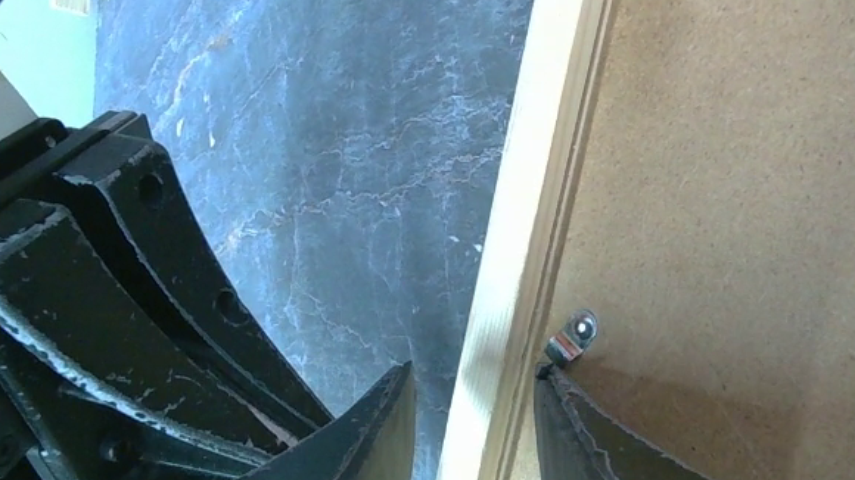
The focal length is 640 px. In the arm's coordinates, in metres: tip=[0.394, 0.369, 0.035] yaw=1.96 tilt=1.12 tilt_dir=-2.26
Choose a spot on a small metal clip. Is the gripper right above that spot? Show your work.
Small metal clip: pixel (569, 342)
Spot straight below the gripper: (496, 376)
Error right in the picture: about 0.017 m
Error up in the picture: about 0.008 m
Picture right, in the arm's axes = (cos(yaw), sin(yaw)) = (cos(1.96), sin(1.96)) = (-0.379, 0.925)
Picture up, in the arm's axes = (-sin(yaw), cos(yaw)) = (-0.925, -0.379)
Move = error right * picture right + error up * picture up = 0.017 * (-0.379, 0.925) + 0.008 * (-0.925, -0.379) = (-0.014, 0.013) m
Target = tip + move = (0.394, 0.369) + (-0.014, 0.013) = (0.380, 0.382) m
Length of the move = sqrt((-0.014)^2 + 0.013^2) = 0.019 m
Lined up (within 0.02 m)? 0.019 < 0.02, so yes
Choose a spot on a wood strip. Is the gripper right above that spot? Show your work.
Wood strip: pixel (569, 43)
Spot straight below the gripper: (496, 376)
Error right in the picture: about 0.025 m
Error up in the picture: about 0.073 m
Picture right, in the arm's axes = (cos(yaw), sin(yaw)) = (cos(1.96), sin(1.96)) = (-0.379, 0.925)
Picture up, in the arm's axes = (-sin(yaw), cos(yaw)) = (-0.925, -0.379)
Move = error right * picture right + error up * picture up = 0.025 * (-0.379, 0.925) + 0.073 * (-0.925, -0.379) = (-0.077, -0.005) m
Target = tip + move = (0.394, 0.369) + (-0.077, -0.005) = (0.317, 0.364) m
Length of the move = sqrt((-0.077)^2 + (-0.005)^2) = 0.077 m
Lined up (within 0.02 m)? 0.077 >= 0.02, so no
